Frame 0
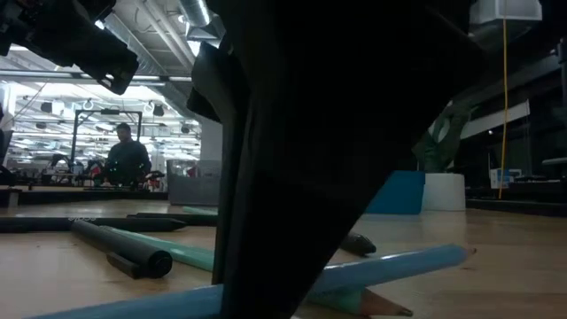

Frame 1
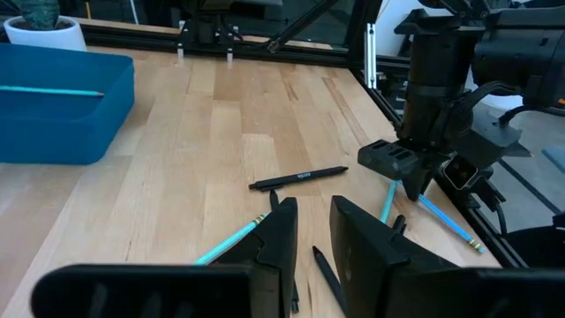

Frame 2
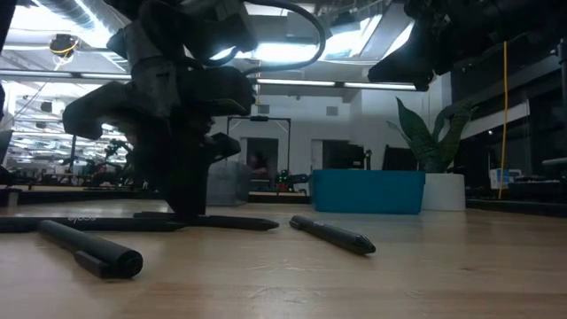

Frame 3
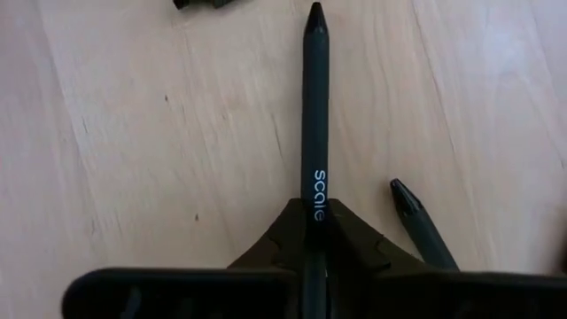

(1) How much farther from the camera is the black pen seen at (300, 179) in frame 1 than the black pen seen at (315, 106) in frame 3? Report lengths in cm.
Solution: 27.4 cm
